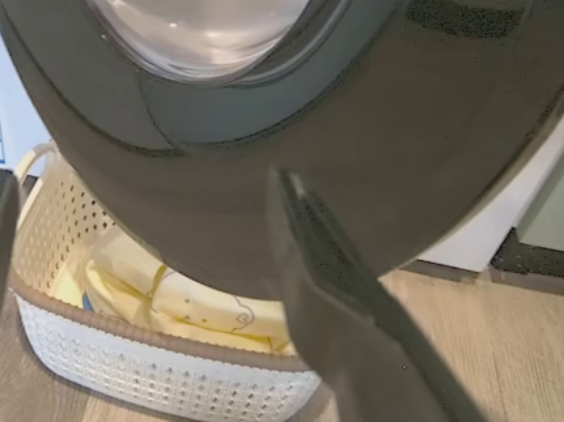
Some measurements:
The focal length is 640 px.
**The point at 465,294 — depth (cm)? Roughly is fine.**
76 cm.

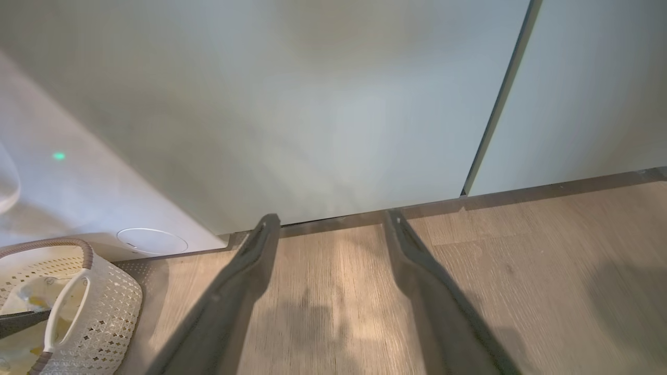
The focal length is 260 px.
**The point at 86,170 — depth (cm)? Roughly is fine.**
29 cm.

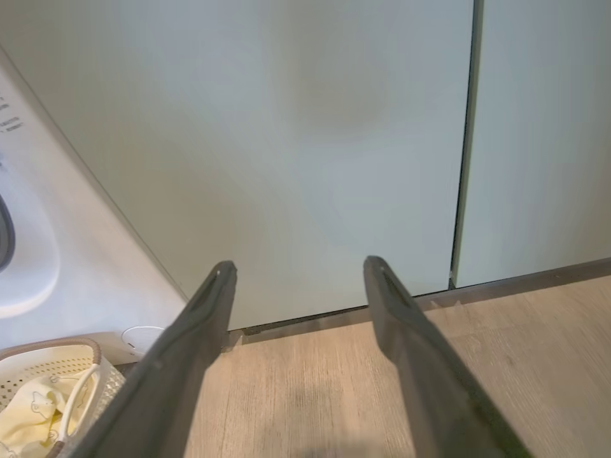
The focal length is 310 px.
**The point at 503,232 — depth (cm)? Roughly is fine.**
45 cm.

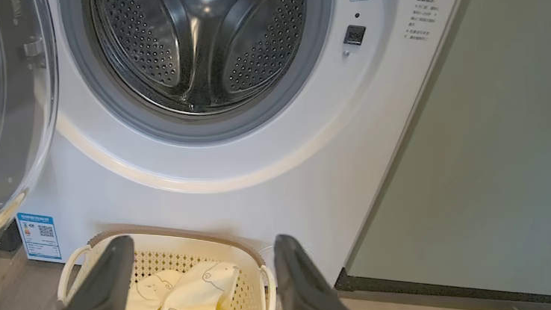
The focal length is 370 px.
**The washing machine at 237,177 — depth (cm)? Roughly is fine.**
58 cm.

